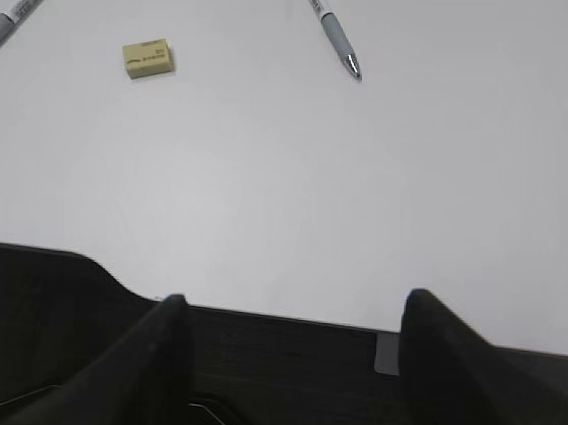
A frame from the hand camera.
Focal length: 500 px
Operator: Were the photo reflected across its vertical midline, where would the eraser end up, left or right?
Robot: Right.
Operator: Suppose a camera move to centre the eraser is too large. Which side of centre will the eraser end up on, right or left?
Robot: Right.
